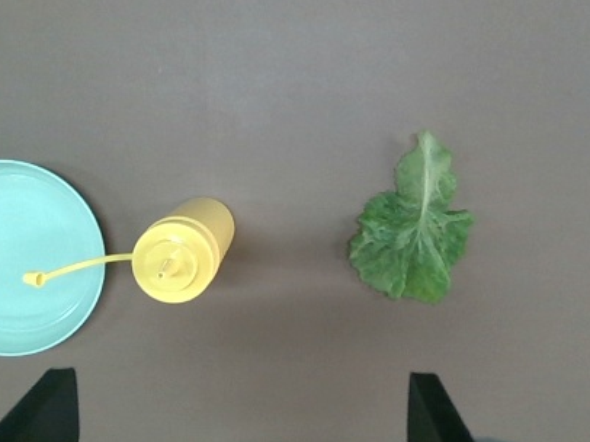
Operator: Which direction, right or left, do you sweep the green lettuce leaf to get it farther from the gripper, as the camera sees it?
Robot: right
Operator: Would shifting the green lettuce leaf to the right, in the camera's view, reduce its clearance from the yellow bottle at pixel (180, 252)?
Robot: no
